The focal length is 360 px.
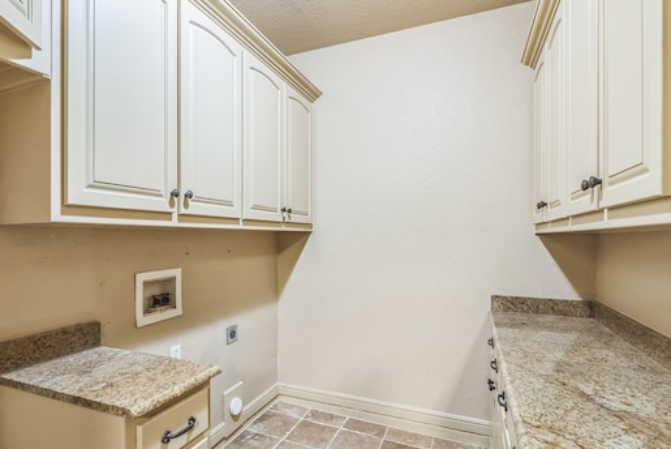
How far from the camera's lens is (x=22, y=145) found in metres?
0.95

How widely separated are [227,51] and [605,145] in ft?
4.84

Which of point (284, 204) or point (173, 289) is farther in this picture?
point (284, 204)

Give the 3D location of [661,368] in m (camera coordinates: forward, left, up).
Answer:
(1.26, -1.07, -0.48)

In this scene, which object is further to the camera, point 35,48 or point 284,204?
point 284,204

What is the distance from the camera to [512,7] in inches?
85.1

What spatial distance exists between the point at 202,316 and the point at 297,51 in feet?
6.40

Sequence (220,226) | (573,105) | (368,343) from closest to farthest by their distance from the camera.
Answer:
(573,105)
(220,226)
(368,343)

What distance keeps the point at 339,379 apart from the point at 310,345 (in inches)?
11.9

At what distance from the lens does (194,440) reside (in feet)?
3.61

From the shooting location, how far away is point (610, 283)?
1.84m

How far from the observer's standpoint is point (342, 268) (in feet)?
8.16

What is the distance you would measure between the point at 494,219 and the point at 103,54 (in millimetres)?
2051

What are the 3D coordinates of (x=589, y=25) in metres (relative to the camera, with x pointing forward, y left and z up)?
(1.13, -0.75, 0.59)

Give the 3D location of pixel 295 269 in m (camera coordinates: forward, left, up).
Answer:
(2.61, 0.31, -0.34)

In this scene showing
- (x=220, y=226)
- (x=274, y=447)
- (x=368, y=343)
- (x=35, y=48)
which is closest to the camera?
(x=35, y=48)

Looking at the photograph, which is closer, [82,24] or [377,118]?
[82,24]

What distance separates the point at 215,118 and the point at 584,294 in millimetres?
2115

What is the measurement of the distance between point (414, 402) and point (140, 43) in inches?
93.5

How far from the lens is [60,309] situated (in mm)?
1212

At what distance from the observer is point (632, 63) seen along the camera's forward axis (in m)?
0.85

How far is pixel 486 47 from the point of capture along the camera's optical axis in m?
2.21

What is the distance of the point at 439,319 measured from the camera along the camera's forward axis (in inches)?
89.2
